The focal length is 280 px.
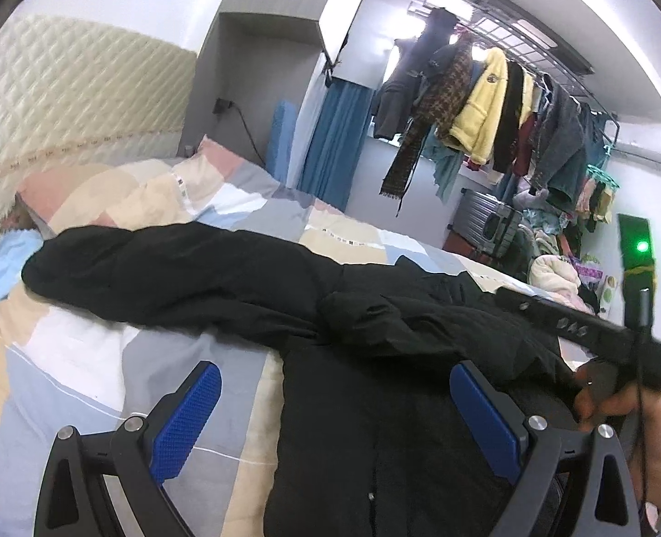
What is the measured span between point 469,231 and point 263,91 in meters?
1.806

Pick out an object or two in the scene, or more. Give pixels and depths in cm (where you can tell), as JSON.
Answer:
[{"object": "quilted headboard", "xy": [65, 108]}, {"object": "large black padded jacket", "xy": [386, 397], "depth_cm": 27.5}, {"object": "grey suitcase", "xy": [487, 227], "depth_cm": 184.7}, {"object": "patchwork bedspread", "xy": [88, 374]}]

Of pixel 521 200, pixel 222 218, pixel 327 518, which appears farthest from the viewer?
pixel 521 200

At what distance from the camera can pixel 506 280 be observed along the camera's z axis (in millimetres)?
949

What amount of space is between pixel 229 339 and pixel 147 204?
375 millimetres

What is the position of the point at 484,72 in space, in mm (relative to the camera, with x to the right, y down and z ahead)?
(793, -1038, 1043)

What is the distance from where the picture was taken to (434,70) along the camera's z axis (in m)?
1.140

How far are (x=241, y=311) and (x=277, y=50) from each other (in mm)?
1468

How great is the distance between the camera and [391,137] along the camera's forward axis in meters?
1.575

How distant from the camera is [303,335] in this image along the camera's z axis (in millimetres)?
327

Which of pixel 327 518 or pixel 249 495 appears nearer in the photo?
pixel 327 518

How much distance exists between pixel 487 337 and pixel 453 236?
2.244 metres

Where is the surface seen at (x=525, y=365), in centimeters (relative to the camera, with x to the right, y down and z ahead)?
(26.7, 13.1, 30.1)

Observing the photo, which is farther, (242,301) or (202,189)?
(202,189)

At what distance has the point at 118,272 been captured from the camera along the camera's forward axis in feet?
0.917

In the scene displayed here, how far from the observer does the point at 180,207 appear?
1.914 feet

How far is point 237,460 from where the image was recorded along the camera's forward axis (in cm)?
19.3

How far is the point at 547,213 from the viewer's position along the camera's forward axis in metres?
1.740
